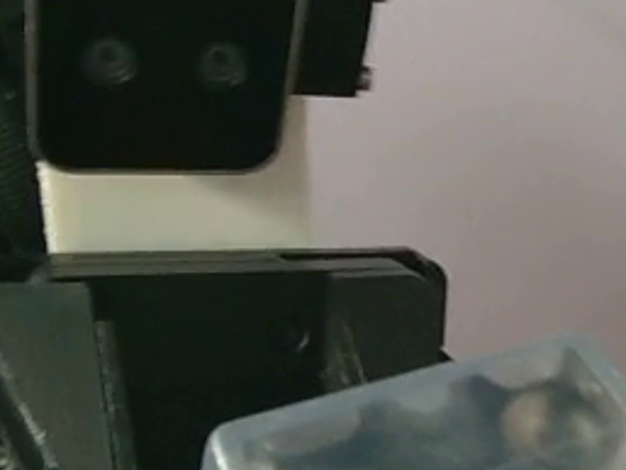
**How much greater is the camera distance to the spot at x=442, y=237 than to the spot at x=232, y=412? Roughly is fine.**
422 mm

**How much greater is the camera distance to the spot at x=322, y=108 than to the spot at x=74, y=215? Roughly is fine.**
394 mm

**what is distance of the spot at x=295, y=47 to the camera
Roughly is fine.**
164 mm

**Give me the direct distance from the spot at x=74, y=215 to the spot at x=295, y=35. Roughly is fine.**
52 mm

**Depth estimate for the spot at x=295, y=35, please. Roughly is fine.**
162 mm

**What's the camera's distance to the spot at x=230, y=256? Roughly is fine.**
180 mm

